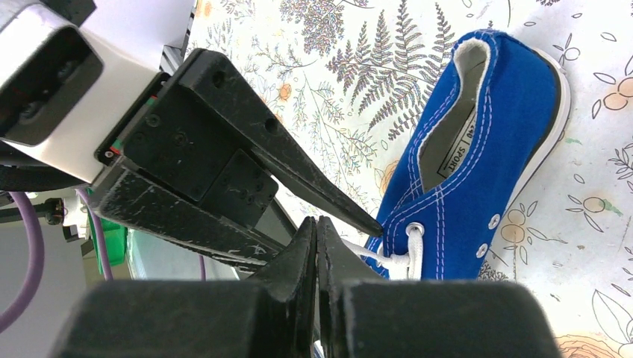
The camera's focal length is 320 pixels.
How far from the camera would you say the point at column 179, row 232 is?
I'd say 0.14 metres.
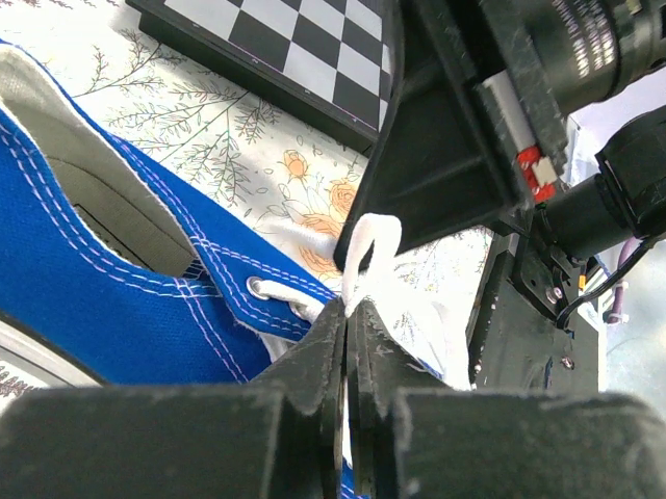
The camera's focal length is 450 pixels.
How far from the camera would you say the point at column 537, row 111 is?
I'd say 0.15 metres.
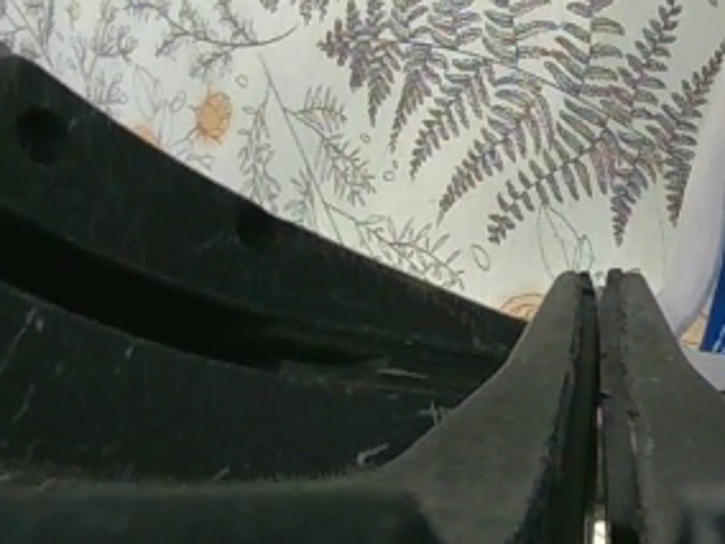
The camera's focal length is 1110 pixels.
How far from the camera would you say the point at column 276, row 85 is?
I'd say 0.40 metres.
